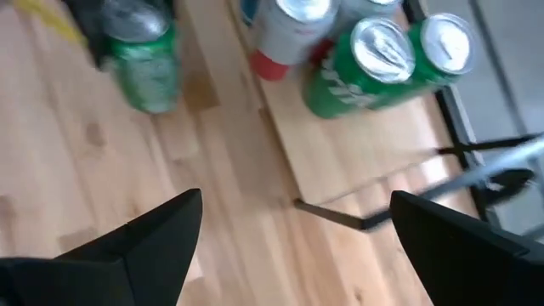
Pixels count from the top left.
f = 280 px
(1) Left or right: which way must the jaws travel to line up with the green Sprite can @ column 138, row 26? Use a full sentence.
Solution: Measured against the claw, the green Sprite can @ column 138, row 26 lies left.
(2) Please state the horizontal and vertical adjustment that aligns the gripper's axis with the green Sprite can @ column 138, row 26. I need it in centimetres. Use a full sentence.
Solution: The in-plane displacement from the gripper axis to the green Sprite can @ column 138, row 26 amounts to 11.8cm to the left and 7.3cm up.
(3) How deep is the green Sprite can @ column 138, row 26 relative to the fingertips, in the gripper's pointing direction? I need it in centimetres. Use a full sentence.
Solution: Ignoring sideways offset, the green Sprite can @ column 138, row 26 is ahead of the fingertips along the gripper's axis by 13.6cm.
